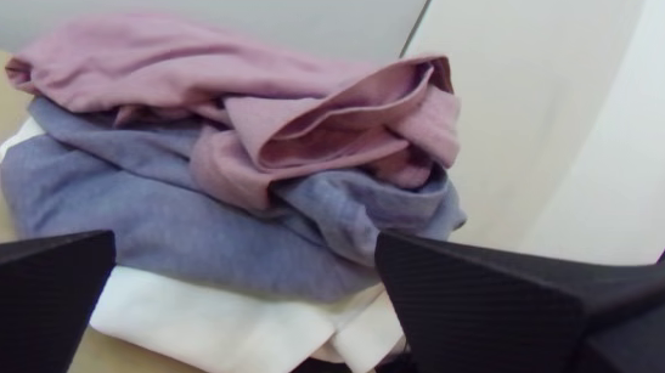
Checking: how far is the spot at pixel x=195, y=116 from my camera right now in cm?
It's about 20.6 cm away.
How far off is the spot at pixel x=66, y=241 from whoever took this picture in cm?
7.3 cm, roughly.
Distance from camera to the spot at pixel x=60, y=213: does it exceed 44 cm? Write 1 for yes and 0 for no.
0
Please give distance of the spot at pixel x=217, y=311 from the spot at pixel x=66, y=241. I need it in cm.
Roughly 12.4 cm in a straight line.
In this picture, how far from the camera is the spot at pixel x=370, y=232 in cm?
The depth is 16.1 cm.
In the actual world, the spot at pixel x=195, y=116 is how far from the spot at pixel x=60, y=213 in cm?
Roughly 9.7 cm in a straight line.
